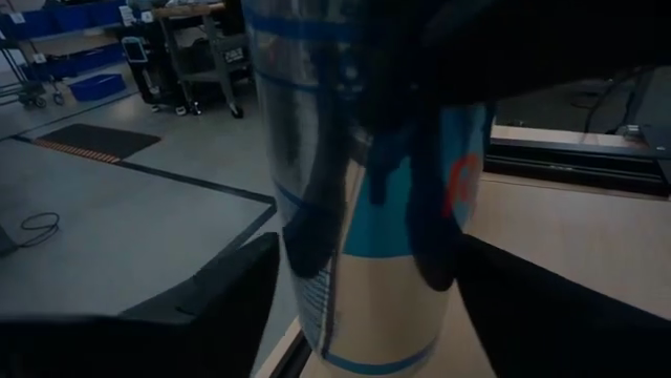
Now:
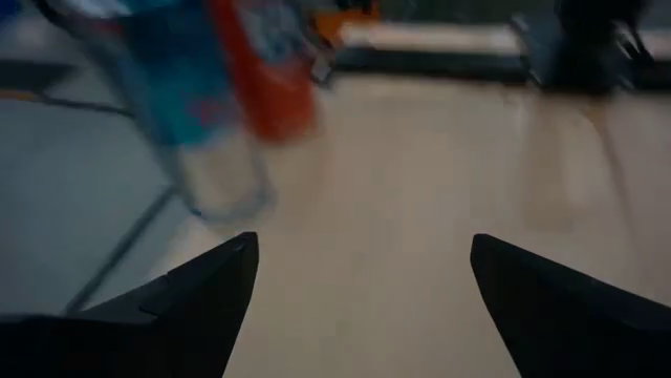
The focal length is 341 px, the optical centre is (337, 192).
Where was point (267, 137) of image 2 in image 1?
hidden
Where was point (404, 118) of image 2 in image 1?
[513, 216]
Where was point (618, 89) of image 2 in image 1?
out of view
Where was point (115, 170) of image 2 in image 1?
[170, 234]
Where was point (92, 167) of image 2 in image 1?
[150, 228]
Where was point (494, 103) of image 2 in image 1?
[624, 210]
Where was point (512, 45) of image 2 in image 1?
[628, 149]
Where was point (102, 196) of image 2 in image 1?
[152, 258]
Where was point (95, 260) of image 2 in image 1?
hidden
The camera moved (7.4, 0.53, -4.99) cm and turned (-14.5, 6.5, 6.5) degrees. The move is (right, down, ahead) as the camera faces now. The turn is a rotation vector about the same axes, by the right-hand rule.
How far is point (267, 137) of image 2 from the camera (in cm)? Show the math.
In image 1: hidden, so can't triangulate
Depth by eye: about 24.8 cm
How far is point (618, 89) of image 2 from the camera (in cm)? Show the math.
In image 1: out of view, so can't triangulate
Depth by eye: about 46.7 cm
